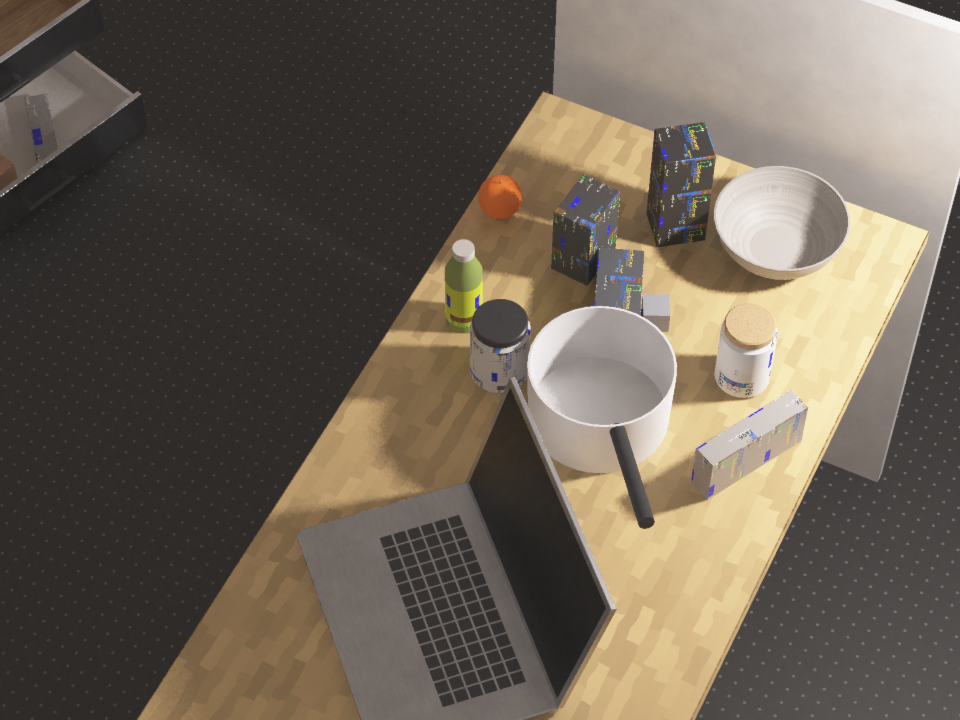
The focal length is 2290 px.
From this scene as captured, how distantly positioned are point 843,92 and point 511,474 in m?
0.811

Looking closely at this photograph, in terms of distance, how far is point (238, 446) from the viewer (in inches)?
158.73

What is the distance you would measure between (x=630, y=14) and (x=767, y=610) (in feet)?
3.495

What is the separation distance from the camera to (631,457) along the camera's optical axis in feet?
9.734

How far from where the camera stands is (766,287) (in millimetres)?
3290

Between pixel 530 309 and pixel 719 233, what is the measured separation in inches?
11.39

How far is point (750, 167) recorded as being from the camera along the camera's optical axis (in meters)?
3.424

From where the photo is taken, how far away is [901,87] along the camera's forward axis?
10.665ft

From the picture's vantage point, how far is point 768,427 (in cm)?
304.6

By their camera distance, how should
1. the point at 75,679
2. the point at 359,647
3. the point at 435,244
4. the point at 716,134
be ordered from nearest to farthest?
the point at 359,647
the point at 716,134
the point at 75,679
the point at 435,244

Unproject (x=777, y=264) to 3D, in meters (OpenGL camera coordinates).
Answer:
(0.430, 0.138, -3.310)

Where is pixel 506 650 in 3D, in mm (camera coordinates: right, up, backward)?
(34, -371, -2925)

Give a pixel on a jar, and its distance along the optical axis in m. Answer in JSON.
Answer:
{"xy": [746, 350], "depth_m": 3.087}

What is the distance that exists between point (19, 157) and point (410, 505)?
168.0 centimetres

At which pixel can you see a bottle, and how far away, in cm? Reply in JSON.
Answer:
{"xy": [462, 287], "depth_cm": 315.4}

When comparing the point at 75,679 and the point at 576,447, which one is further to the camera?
the point at 75,679

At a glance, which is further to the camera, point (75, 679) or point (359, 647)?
point (75, 679)

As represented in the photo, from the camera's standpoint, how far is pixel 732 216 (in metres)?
3.332

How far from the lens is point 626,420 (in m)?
3.147
